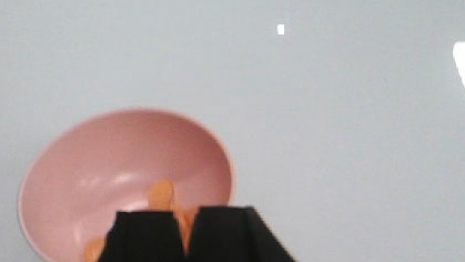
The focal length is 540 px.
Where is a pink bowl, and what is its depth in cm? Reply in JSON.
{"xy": [99, 170], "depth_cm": 39.4}
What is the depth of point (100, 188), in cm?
39.3
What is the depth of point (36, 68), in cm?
52.5
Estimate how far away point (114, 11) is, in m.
0.58
